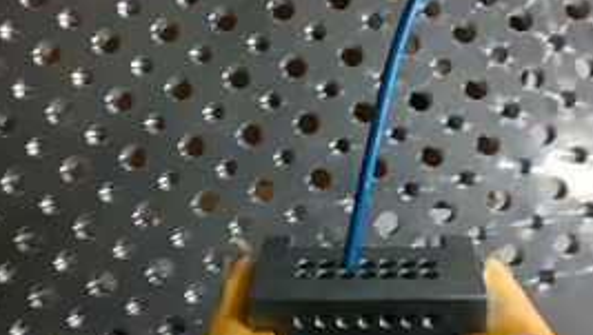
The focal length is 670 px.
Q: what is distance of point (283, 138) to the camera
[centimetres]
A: 23.1 centimetres
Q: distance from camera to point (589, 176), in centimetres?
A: 22.6 centimetres
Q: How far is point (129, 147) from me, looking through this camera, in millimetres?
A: 234 millimetres
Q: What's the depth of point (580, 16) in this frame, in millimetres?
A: 230 millimetres
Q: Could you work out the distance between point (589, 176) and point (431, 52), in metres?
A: 0.070 metres
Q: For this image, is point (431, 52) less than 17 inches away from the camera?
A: Yep
